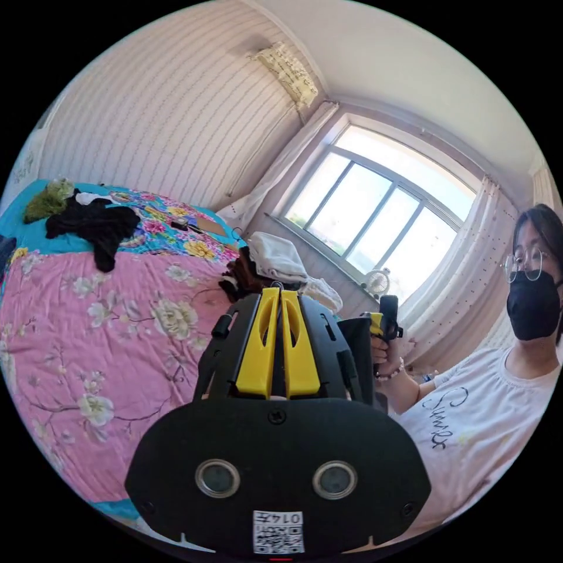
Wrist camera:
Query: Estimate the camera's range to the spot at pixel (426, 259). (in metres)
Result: That's 1.28 m.
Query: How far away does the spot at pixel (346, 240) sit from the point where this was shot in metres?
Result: 1.75 m.
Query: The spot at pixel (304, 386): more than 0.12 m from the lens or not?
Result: no
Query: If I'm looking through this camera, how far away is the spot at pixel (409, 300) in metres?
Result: That's 1.23 m.
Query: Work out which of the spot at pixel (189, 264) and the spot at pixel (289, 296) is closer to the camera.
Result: The spot at pixel (289, 296) is in front.
